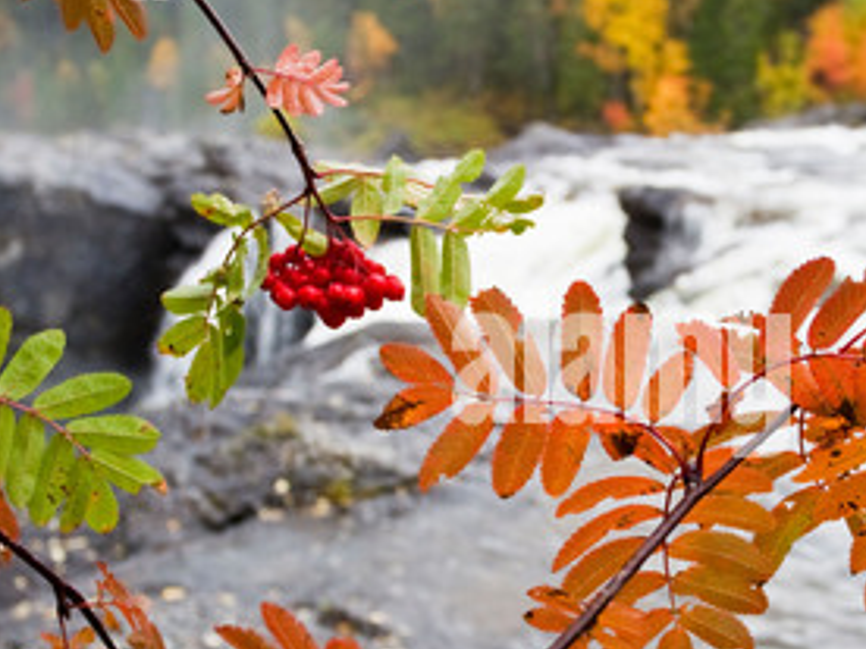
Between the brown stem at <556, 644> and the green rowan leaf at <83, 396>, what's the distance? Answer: roughly 24.4 centimetres
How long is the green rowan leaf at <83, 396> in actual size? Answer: roughly 3.8 centimetres
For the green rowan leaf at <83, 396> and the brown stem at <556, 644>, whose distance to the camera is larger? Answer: the green rowan leaf
